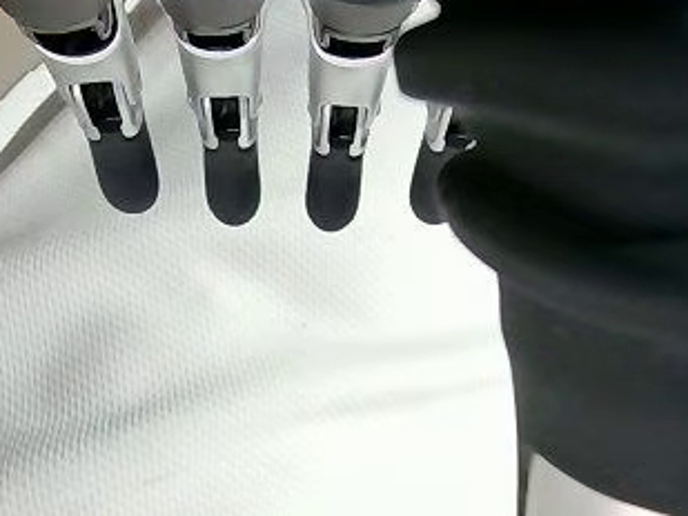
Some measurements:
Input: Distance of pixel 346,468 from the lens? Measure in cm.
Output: About 30.3 cm
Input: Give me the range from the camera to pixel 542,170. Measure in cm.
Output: About 5.9 cm
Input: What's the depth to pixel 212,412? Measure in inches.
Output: About 10.7 in
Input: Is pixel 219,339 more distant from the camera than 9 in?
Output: Yes
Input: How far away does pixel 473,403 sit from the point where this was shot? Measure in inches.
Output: About 14.3 in
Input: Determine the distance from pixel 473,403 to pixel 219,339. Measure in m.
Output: About 0.147 m
